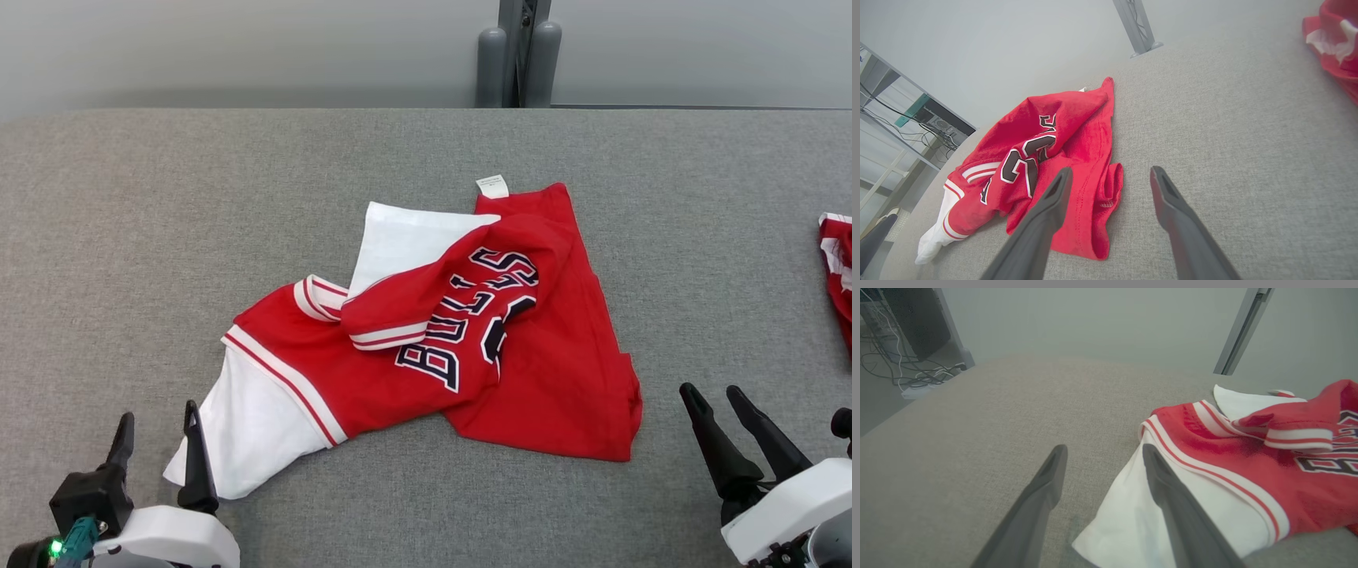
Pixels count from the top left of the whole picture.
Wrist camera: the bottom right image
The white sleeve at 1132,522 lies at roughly 12.8 cm from the camera.
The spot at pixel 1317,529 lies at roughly 13.0 cm from the camera.
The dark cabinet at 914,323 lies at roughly 105.2 cm from the camera.
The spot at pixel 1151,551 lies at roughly 11.6 cm from the camera.
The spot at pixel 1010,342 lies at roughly 70.4 cm from the camera.
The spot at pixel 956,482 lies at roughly 16.7 cm from the camera.
